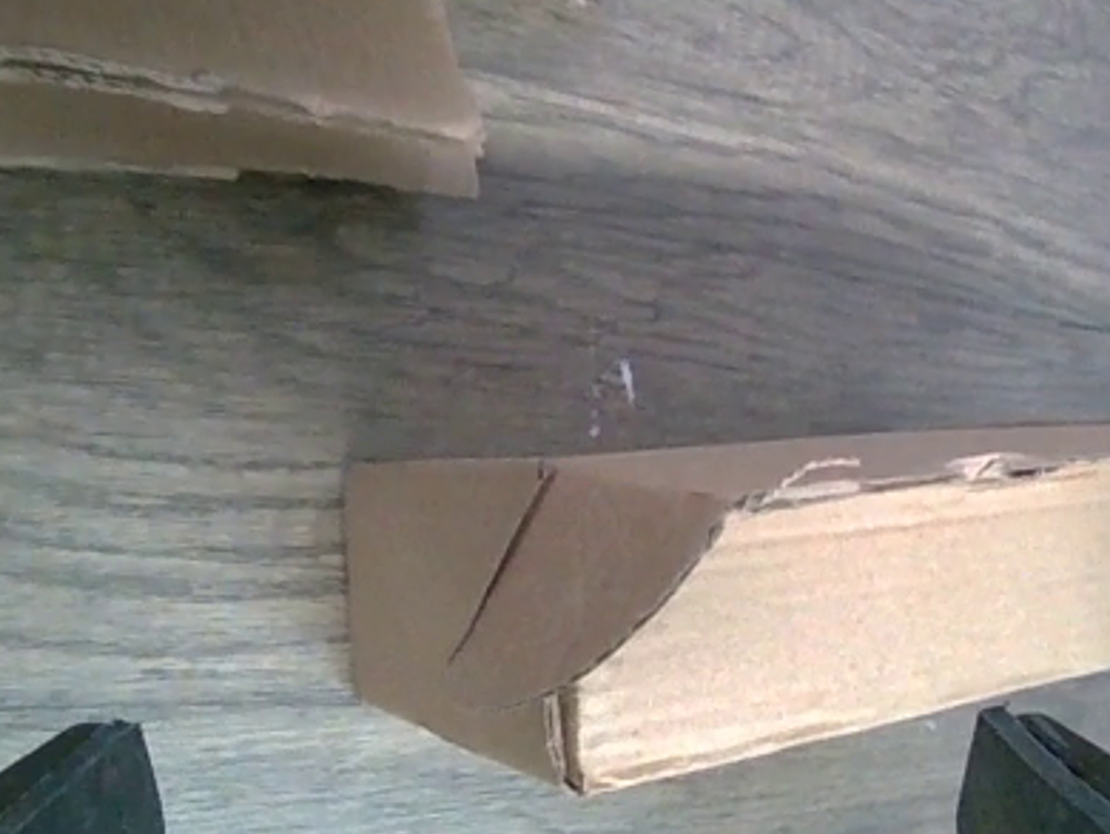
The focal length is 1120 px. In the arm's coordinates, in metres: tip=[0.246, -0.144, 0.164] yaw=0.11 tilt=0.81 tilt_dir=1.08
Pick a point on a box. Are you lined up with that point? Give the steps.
Box: at (610, 621)
Going straight down, the gripper lands at: (173, 685)
Error right in the picture ≈ 0.030 m
Error up in the picture ≈ 0.013 m
Picture right, in the arm's axes = (cos(yaw), sin(yaw)) = (cos(0.11), sin(0.11)) = (0.994, 0.110)
Picture up, in the arm's axes = (-sin(yaw), cos(yaw)) = (-0.110, 0.994)
Move = error right × picture right + error up × picture up = 0.030 × (0.994, 0.110) + 0.013 × (-0.110, 0.994) = (0.028, 0.016) m
Goal = tip + move = (0.246, -0.144) + (0.028, 0.016) = (0.274, -0.128) m
Length of the move = √(0.028² + 0.016²) = 0.032 m
Lined up (within 0.02 m)? 0.032 ≥ 0.02, so no
